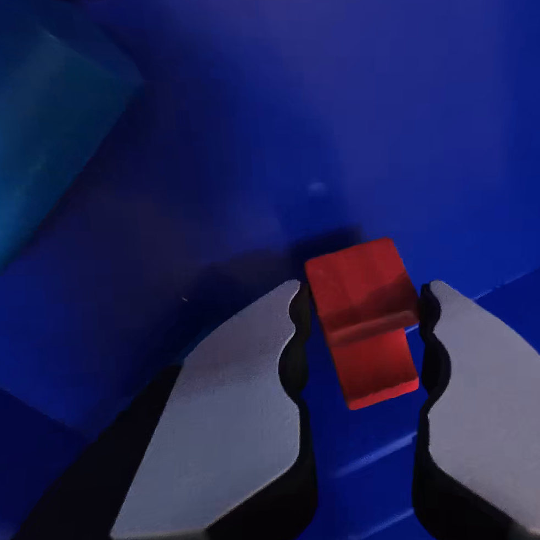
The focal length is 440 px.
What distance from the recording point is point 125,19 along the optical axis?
4.75 inches

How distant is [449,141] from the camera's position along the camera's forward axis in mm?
154

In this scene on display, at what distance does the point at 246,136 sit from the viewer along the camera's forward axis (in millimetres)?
142

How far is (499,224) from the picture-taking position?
182 millimetres

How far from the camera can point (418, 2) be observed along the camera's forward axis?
127 mm

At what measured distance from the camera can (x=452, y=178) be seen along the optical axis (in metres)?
0.16

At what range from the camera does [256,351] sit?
0.10 metres

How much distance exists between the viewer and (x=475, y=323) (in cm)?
9.8

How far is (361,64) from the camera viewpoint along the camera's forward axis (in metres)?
0.14
